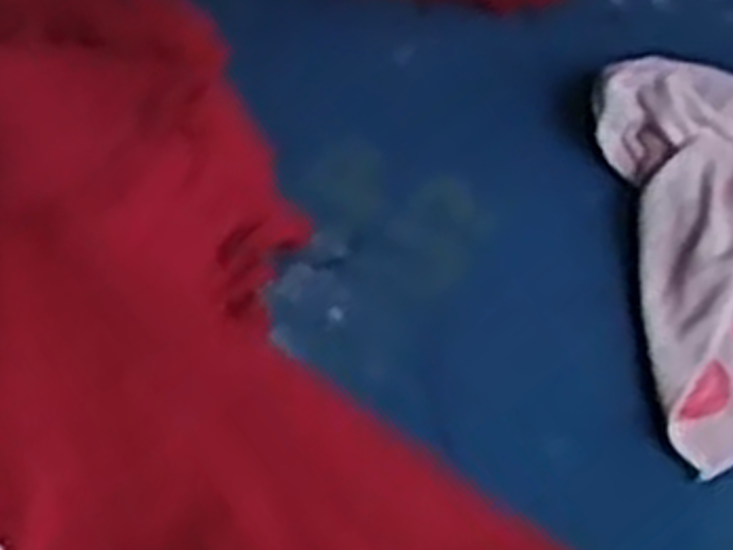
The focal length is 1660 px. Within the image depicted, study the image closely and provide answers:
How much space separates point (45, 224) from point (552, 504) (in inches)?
11.04

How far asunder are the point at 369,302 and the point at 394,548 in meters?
0.281

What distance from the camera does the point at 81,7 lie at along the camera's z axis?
0.762 metres

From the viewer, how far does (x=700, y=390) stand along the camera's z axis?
80.7 cm

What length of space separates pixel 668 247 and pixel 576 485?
148 mm

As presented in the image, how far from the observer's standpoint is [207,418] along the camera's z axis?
0.633 m

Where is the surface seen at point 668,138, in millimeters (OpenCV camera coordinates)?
(169, -77, 930)

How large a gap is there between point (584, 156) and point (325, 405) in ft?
1.181

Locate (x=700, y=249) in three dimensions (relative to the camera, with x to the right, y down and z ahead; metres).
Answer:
(0.172, -0.013, 0.863)

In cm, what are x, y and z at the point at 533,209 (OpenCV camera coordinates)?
(9.4, -3.7, 92.8)

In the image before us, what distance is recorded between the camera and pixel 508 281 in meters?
0.874

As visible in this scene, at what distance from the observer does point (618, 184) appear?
928 millimetres

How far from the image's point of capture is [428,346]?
0.848 meters

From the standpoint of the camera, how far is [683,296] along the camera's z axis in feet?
2.780

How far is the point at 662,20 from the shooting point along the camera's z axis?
40.72 inches

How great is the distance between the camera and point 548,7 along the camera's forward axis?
1.032 metres
